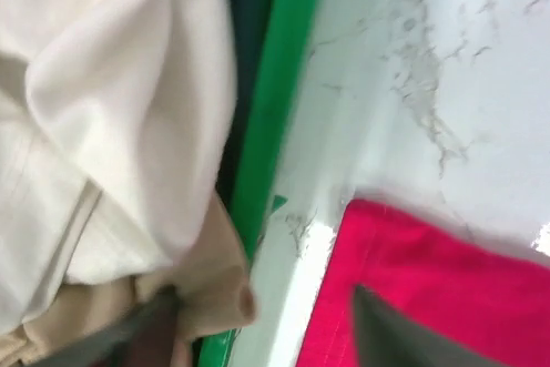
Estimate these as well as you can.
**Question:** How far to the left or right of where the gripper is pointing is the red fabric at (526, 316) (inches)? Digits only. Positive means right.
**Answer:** 4.4

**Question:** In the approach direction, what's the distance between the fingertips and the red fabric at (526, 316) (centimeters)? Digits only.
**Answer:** 1.1

